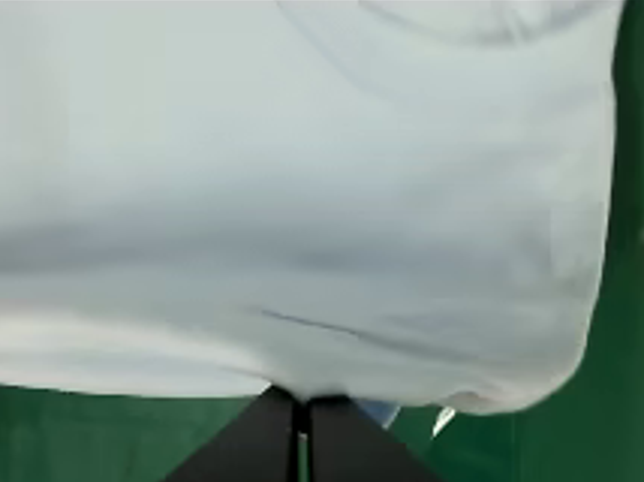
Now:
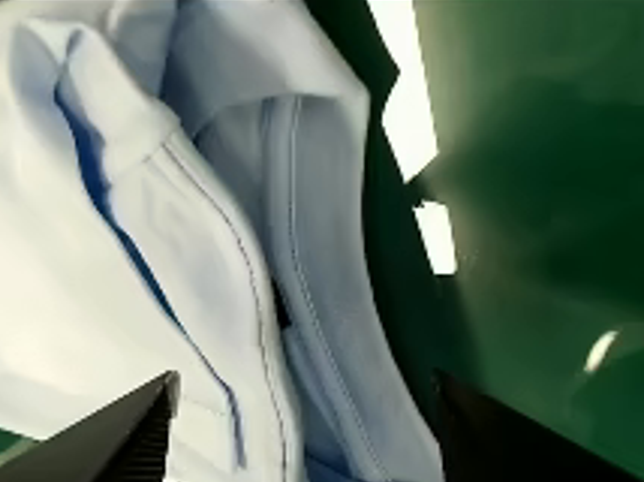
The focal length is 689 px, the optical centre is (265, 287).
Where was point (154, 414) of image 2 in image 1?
on the gripper
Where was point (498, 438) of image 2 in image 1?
on the gripper
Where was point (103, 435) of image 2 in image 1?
on the gripper
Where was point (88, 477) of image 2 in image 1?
on the gripper
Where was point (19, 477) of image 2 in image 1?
on the gripper
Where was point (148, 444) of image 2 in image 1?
on the gripper
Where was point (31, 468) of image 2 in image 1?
on the gripper
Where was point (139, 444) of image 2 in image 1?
on the gripper
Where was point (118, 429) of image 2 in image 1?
on the gripper
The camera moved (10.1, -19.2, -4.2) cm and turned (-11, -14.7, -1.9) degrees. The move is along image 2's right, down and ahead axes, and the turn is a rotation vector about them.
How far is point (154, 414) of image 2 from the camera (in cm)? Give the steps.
Same point in image 1: it moves with the camera, so can't triangulate
Depth by eye: about 14.7 cm
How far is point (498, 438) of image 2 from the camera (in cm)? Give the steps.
Same point in image 1: it moves with the camera, so can't triangulate
Depth by eye: about 13.2 cm
